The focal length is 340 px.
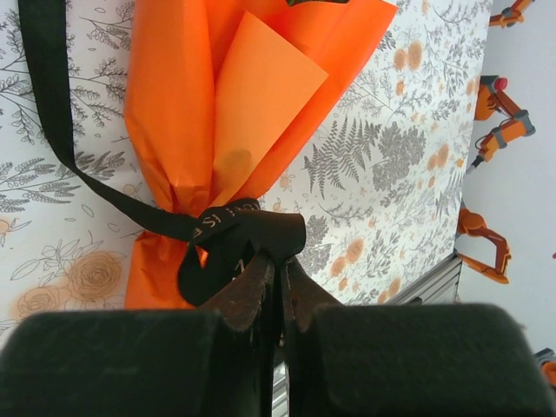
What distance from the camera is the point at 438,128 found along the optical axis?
0.604m

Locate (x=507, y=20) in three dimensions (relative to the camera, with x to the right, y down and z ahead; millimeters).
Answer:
(465, -377, 672)

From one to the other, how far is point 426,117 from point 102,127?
50.4cm

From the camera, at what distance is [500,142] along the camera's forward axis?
2.401 ft

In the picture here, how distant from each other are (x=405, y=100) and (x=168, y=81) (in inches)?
15.89

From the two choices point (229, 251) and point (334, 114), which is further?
point (334, 114)

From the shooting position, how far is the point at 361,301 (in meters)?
0.580

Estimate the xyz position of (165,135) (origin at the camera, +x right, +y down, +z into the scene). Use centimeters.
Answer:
(-7.6, -5.2, 23.7)

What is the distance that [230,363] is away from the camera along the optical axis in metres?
0.048

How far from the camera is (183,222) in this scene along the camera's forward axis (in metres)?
0.267

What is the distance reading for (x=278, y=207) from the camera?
398 millimetres

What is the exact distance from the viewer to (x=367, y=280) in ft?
1.883

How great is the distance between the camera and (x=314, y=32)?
9.56 inches

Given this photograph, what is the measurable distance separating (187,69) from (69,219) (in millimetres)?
146

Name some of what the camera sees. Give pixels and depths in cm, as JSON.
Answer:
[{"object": "pinched paper", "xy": [175, 114], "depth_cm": 23.2}, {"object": "black ribbon", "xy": [228, 228], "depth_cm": 18.4}]

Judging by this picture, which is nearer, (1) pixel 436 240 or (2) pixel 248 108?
(2) pixel 248 108

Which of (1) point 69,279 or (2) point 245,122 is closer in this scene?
(2) point 245,122

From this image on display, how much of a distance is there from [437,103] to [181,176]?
0.505 m
